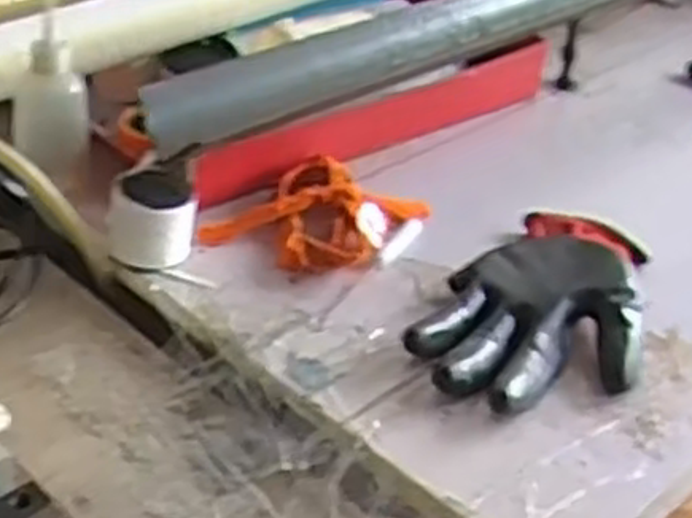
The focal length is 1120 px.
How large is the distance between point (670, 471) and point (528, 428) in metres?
0.08

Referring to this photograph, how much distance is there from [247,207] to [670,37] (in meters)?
0.56

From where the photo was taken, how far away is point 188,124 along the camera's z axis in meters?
0.69

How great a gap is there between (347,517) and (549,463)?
0.371 ft

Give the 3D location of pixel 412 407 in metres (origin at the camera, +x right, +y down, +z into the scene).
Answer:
(0.037, 0.082, 0.618)

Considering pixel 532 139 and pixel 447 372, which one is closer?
pixel 447 372

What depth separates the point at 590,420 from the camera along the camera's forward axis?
62.9cm

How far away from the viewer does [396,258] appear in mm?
733

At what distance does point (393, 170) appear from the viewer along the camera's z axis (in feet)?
2.77

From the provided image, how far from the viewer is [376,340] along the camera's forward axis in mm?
657

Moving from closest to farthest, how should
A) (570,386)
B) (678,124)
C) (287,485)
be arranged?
(287,485), (570,386), (678,124)

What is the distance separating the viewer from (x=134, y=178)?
69.0 centimetres

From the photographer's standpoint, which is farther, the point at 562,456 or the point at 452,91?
the point at 452,91

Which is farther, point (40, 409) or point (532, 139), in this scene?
point (532, 139)

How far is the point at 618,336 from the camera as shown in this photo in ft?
2.17

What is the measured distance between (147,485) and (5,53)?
31.6cm

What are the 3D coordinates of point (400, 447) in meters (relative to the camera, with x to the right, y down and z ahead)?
(0.028, 0.099, 0.589)

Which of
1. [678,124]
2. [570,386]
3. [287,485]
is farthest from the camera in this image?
[678,124]

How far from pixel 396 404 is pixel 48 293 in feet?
0.77

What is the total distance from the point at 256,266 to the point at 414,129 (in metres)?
0.22

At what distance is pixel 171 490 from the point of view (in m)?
0.57

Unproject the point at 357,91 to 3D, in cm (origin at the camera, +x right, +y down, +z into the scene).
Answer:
(0.8, -12.1, 81.3)

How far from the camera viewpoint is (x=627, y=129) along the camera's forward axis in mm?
924
